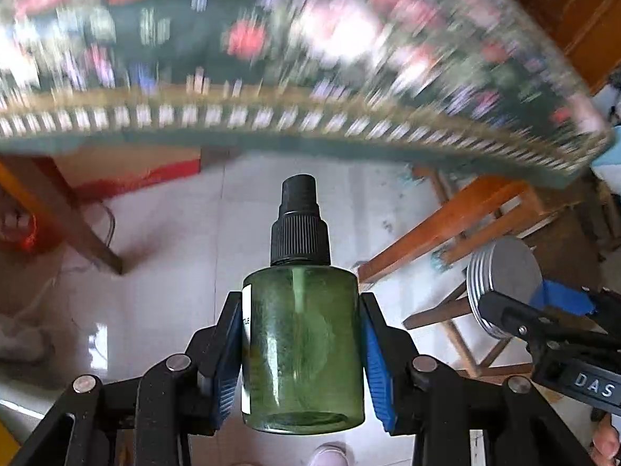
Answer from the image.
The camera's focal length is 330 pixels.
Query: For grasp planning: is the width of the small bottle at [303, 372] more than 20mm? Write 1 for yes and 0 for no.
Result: 1
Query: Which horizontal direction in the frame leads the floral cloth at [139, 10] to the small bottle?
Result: right
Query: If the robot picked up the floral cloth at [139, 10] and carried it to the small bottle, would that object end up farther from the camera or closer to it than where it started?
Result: closer
